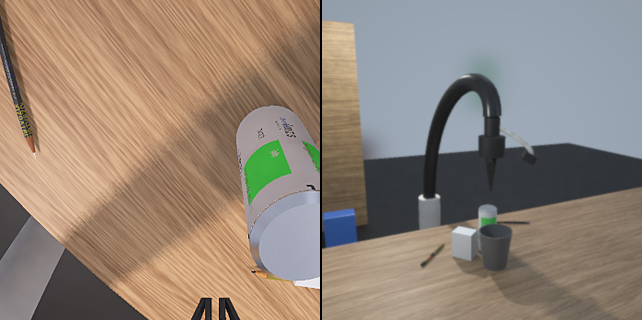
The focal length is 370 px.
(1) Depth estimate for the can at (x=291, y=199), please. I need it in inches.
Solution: 5.9
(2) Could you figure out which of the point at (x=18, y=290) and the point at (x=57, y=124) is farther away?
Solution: point at (x=18, y=290)
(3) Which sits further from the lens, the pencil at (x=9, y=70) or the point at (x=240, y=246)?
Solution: point at (x=240, y=246)
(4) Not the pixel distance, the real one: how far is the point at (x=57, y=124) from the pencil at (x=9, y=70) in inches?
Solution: 2.3
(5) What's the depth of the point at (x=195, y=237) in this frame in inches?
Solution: 12.8
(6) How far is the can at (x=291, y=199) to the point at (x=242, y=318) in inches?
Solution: 10.4
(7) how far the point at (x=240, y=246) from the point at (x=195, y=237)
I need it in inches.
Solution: 1.6
